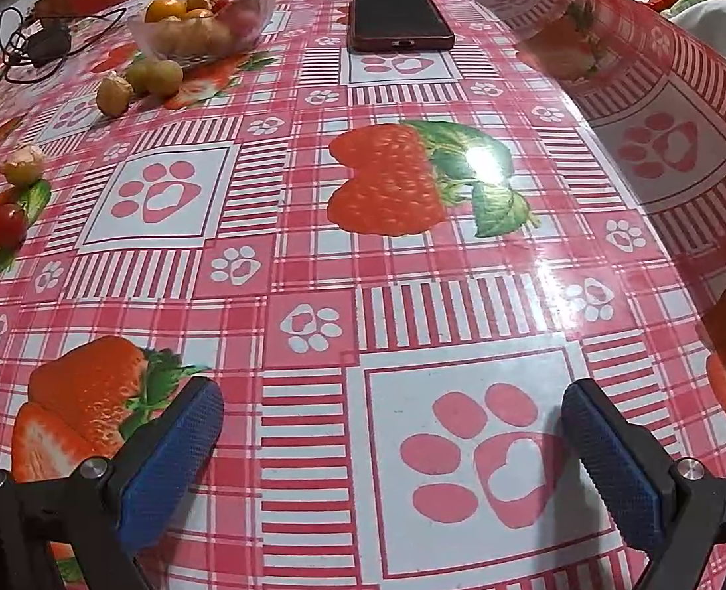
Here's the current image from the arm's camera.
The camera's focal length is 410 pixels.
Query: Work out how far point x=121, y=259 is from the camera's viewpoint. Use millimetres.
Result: about 150 mm
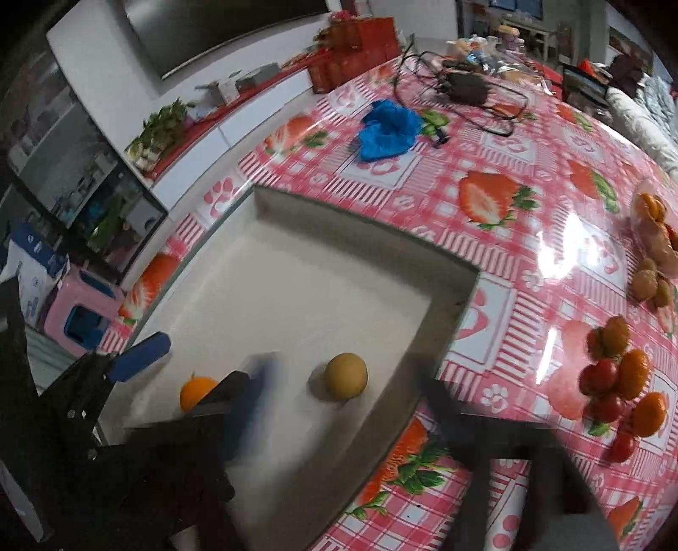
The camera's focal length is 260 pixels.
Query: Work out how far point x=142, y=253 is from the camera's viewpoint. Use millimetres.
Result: about 1122 mm
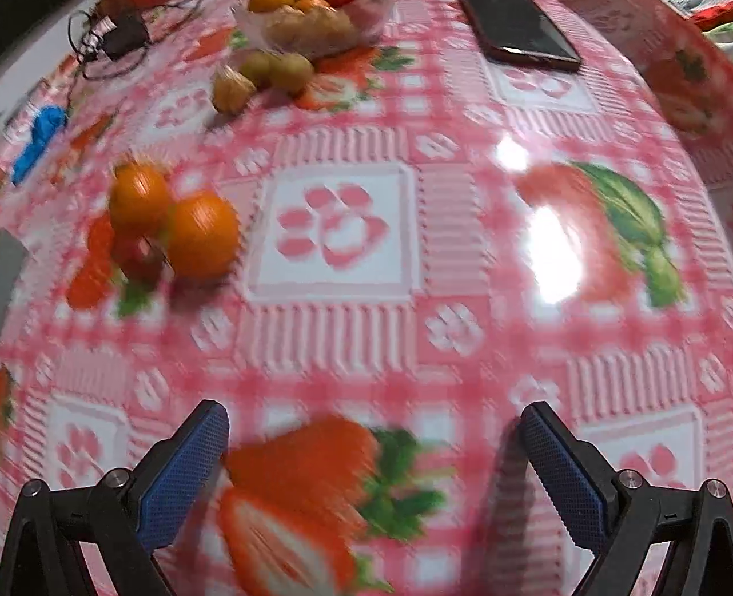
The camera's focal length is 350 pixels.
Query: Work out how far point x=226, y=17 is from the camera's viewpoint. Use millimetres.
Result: about 283 mm
